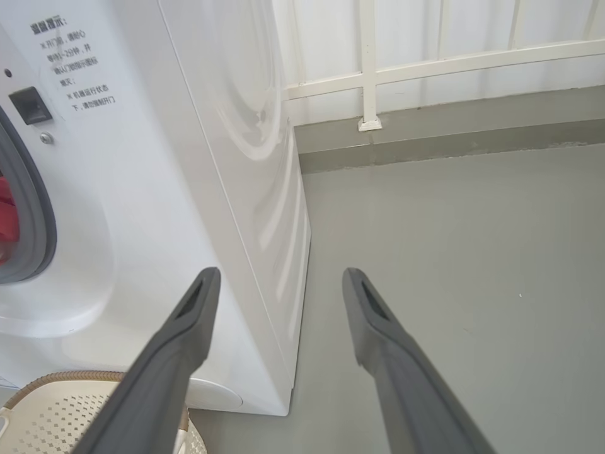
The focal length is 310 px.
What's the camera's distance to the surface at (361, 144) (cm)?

approx. 94.8 centimeters

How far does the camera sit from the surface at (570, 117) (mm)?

approx. 886 millimeters

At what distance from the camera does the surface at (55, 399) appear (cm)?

approx. 41.4 centimeters

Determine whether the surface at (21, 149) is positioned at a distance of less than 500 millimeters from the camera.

yes

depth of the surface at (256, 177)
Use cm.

approx. 34.6 centimeters

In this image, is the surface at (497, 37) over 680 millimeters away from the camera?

yes

